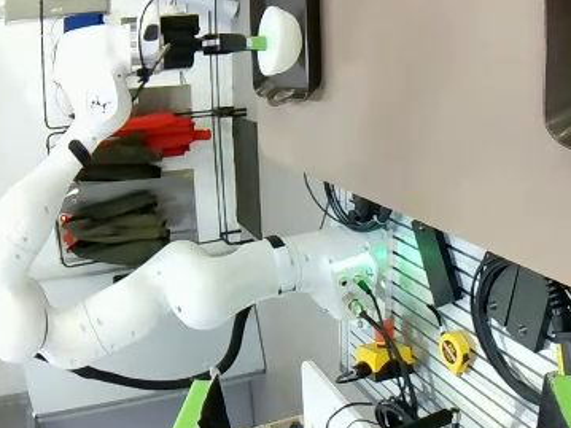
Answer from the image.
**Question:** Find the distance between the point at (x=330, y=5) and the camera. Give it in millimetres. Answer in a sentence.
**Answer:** The camera is separated from the point at (x=330, y=5) by 815 millimetres.

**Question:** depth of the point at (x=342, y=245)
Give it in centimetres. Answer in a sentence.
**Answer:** Along the camera's viewing axis, the point at (x=342, y=245) is 107.7 centimetres out.

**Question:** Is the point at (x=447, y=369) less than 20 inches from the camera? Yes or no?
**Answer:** no

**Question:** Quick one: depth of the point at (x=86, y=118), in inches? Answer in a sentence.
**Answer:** The point at (x=86, y=118) is at a depth of 34.4 inches.

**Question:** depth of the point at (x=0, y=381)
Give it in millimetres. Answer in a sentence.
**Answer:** Relative to the camera, the point at (x=0, y=381) sits at a depth of 4337 millimetres.

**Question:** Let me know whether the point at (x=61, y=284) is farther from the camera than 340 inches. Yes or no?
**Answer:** no

